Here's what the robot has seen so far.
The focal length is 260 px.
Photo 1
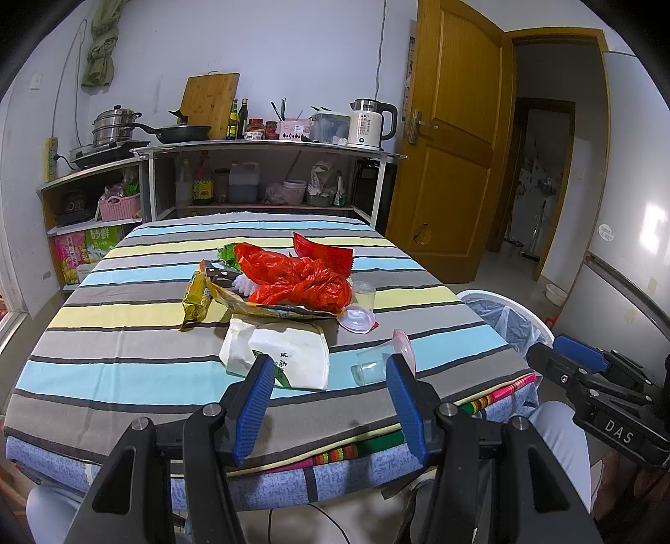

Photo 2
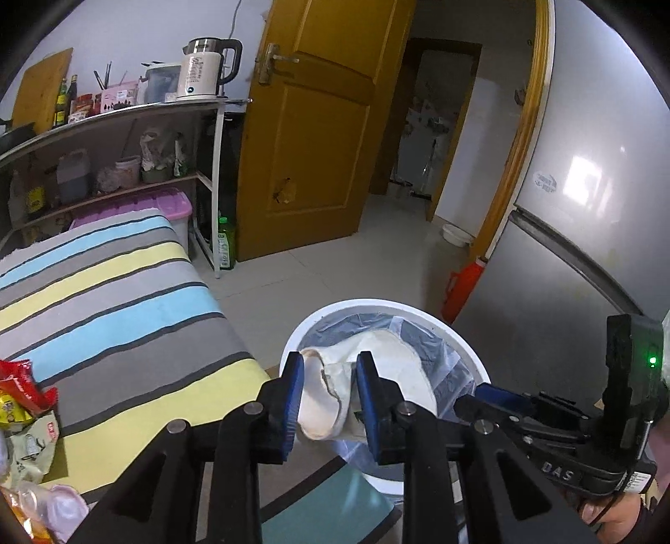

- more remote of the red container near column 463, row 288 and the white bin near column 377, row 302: the red container
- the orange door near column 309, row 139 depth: 39.2 inches
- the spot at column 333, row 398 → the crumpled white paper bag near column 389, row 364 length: 1.6 inches
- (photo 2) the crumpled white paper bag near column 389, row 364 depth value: 5.3 inches
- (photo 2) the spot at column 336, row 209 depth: 54.9 inches
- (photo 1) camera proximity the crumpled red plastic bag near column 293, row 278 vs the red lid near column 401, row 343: the red lid
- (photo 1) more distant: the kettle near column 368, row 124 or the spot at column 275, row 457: the kettle near column 368, row 124
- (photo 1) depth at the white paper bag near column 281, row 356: 7.6 inches
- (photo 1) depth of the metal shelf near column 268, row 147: 36.7 inches
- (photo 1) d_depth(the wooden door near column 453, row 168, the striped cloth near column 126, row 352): 38.9 inches
